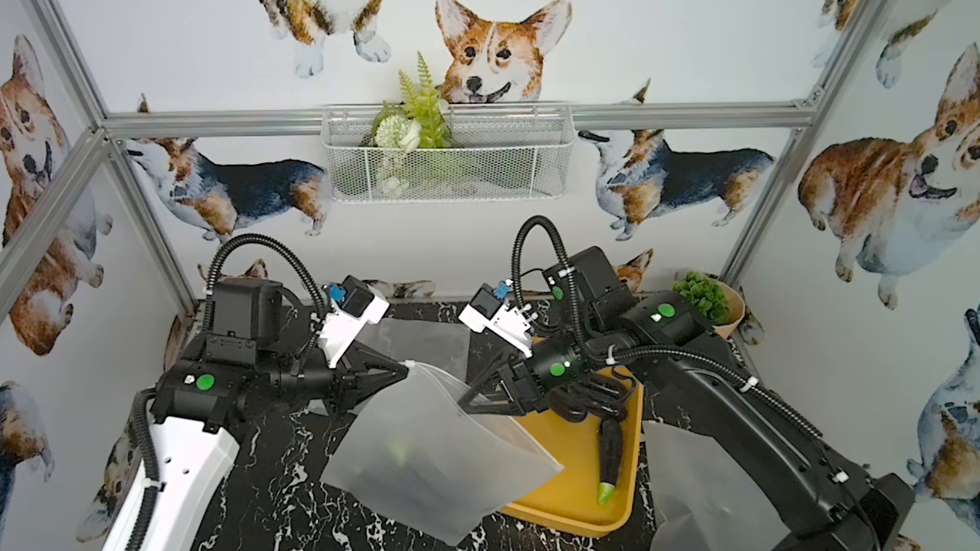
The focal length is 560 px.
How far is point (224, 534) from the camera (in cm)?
91.2
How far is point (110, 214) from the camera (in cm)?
98.7
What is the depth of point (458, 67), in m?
0.901
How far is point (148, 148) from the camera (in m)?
0.992
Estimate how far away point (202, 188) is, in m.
1.056
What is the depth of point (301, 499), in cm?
94.5
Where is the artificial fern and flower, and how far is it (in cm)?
(420, 120), 83.3 cm
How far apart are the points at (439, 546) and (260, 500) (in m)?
0.311
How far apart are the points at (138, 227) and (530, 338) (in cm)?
82.4
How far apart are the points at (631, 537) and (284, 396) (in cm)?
61.9
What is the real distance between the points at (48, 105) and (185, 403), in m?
0.651
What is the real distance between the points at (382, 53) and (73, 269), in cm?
58.8
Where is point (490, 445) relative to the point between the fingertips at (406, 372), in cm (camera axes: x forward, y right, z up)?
-1.2, 9.9, -8.4
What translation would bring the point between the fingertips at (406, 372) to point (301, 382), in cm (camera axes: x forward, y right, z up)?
-8.6, -10.4, -0.6
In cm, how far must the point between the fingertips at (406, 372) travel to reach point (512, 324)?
13.8
